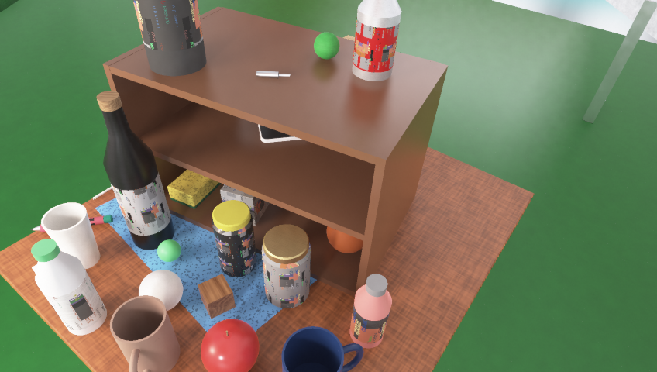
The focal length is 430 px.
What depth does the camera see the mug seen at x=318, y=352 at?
24.9 inches

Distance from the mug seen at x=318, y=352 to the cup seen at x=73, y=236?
17.1 inches

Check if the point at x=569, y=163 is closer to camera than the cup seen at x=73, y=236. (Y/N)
N

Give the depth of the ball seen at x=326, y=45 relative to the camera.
27.5 inches

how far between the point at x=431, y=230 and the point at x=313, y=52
16.3 inches

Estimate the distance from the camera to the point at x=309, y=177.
28.7 inches

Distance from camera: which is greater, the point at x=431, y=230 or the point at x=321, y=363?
the point at x=431, y=230

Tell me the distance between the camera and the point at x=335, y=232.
29.9 inches

